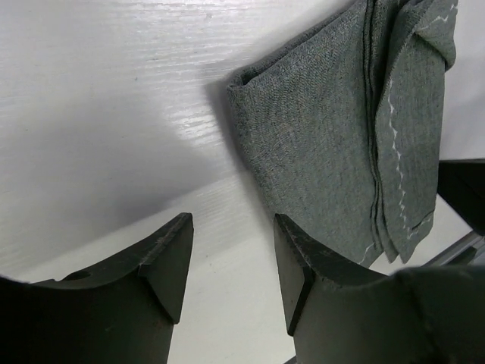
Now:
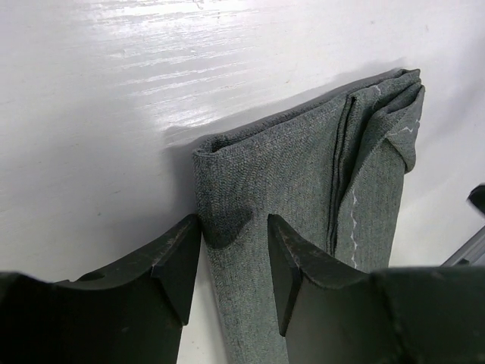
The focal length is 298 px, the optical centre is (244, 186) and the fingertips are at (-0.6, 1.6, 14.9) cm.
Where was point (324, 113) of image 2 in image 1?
[345, 22]
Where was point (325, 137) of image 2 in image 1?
[351, 48]
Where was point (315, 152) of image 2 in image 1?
[343, 66]
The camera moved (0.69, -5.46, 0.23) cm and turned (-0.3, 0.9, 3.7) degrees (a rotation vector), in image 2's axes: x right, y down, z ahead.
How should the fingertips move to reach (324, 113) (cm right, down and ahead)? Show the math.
In image 1: (345, 22)
Lens distortion: small
Corrected for the turn = (345, 22) rotated by (0.3, -0.9, -3.7) degrees = (329, 15)
Disparity in y = 15 − 113 = -98 px
Pixels from centre = 15 − 186 = -171 px
Depth = (focal length × move down − pixels from centre × move ahead) / disparity = (298 × (-5.46) − (-171) × 0.23) / (-98) = (-1627.08 − (-39.33)) / (-98) = -1587.75 / (-98) = 16.2 cm
Right of the camera = (x − centre x) × depth / focal length = (324 − 244) × 16.2 / 298 = 4.3 cm
Down from the camera = (y − centre y) × depth / focal length = (113 − 186) × 16.2 / 298 = -4.0 cm
From the fingertips = (right, down, depth) − fingertips = (4.3, -4.0, 16.2) − (-0.6, 1.6, 14.9) = (4.9, -5.6, 1.3) cm
Between the fingers? no
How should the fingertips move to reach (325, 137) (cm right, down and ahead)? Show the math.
In image 1: (351, 48)
Lens distortion: small
Corrected for the turn = (351, 48) rotated by (0.3, -0.9, -3.7) degrees = (337, 40)
Disparity in y = 40 − 137 = -97 px
Pixels from centre = 40 − 186 = -146 px
Depth = (focal length × move down − pixels from centre × move ahead) / disparity = (298 × (-5.46) − (-146) × 0.23) / (-97) = (-1627.08 − (-33.58)) / (-97) = -1593.5 / (-97) = 16.4 cm
Right of the camera = (x − centre x) × depth / focal length = (325 − 244) × 16.4 / 298 = 4.5 cm
Down from the camera = (y − centre y) × depth / focal length = (137 − 186) × 16.4 / 298 = -2.7 cm
From the fingertips = (right, down, depth) − fingertips = (4.5, -2.7, 16.4) − (-0.6, 1.6, 14.9) = (5.1, -4.3, 1.5) cm
Between the fingers? no
